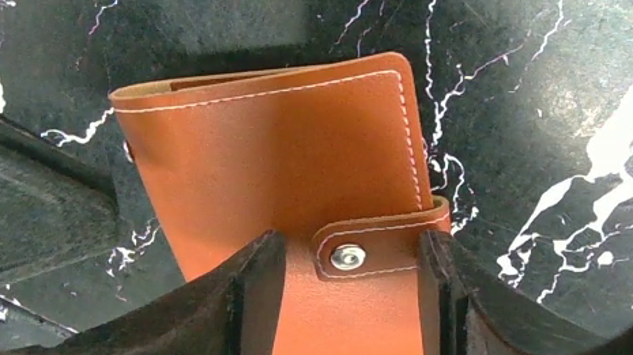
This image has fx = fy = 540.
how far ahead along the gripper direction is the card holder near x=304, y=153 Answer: Approximately 10 mm.
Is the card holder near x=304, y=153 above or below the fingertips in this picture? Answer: Above.
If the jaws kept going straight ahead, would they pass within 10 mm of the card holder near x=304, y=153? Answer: No
